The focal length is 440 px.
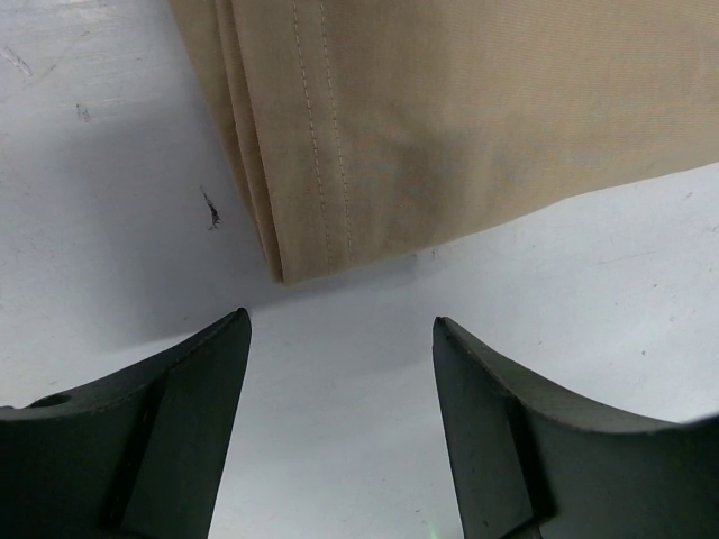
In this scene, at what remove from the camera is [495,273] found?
0.18m

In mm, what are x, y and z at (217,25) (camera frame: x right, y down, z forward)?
(-33, -58, 103)

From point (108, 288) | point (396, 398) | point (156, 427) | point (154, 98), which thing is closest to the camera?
point (156, 427)

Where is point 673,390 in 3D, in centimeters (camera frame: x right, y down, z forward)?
(20.2, 7.5, 27.8)

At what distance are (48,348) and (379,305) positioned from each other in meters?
0.11

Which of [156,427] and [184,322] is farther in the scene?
[184,322]

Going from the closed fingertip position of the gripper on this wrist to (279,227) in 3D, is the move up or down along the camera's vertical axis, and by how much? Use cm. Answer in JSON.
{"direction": "up", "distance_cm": 3.0}

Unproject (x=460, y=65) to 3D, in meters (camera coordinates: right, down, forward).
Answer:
(0.028, -0.057, 0.120)

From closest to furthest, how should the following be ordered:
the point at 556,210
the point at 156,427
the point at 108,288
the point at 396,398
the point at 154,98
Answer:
the point at 156,427, the point at 154,98, the point at 108,288, the point at 556,210, the point at 396,398

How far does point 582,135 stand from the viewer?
13.8 centimetres

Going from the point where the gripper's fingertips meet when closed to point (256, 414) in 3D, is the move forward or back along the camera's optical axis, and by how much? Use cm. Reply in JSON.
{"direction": "forward", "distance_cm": 3.4}

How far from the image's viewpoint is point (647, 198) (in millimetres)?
181

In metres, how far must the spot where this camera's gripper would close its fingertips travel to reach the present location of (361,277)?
0.02

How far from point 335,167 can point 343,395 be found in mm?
108

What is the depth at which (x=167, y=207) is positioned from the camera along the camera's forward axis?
127 millimetres

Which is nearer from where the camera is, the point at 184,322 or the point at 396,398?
the point at 184,322

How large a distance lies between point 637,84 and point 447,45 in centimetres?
6.9

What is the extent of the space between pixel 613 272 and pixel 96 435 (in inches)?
8.21

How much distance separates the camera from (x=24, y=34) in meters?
0.10

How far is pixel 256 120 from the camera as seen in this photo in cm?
11.1

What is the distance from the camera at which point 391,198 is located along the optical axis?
13.0 centimetres

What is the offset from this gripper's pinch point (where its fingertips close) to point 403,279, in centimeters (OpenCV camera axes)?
(2.3, -1.5, 1.8)

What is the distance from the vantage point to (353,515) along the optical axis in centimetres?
24.7

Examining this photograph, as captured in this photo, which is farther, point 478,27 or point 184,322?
point 184,322

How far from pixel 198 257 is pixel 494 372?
95 mm

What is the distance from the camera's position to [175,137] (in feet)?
0.39

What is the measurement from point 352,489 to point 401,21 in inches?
8.54
